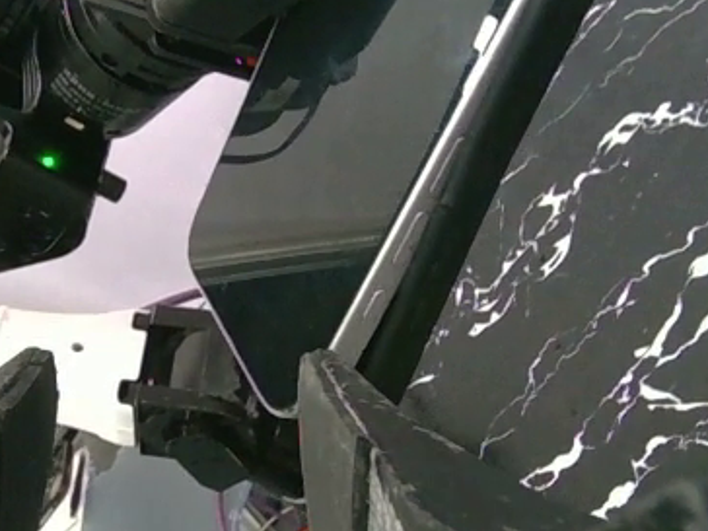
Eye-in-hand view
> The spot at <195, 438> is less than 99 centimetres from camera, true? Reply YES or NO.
YES
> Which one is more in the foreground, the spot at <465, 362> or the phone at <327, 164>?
phone at <327, 164>
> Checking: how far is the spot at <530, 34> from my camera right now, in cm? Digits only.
13.6
